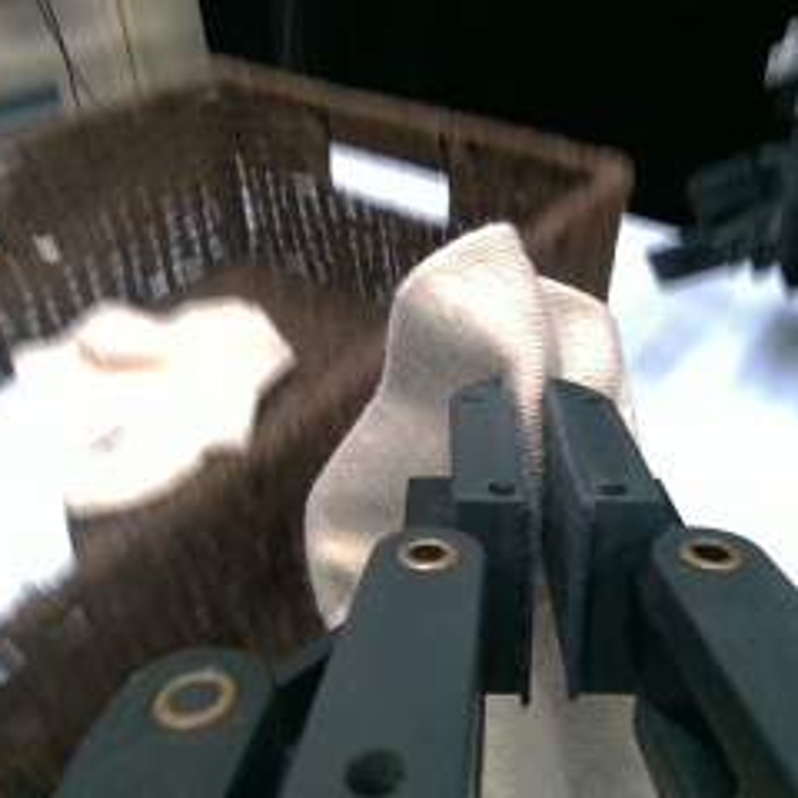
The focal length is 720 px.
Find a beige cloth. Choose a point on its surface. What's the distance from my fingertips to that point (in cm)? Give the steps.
Where the fingertips would meet: at (511, 447), depth ≈ 11.4 cm
Beige cloth: at (151, 380), depth ≈ 34.3 cm
Forward = object depth - fingertip depth = 34.3 - 11.4 = 22.9 cm
Right of the fingertips ≈ -15.2 cm
Down from the fingertips ≈ -1.6 cm
Straight-line distance = √(forward² + right² + down²) = √(22.9² + (-15.2)² + (-1.6)²) = 27.5 cm
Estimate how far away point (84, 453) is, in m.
0.318
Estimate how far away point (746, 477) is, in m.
0.353
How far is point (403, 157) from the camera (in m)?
0.367
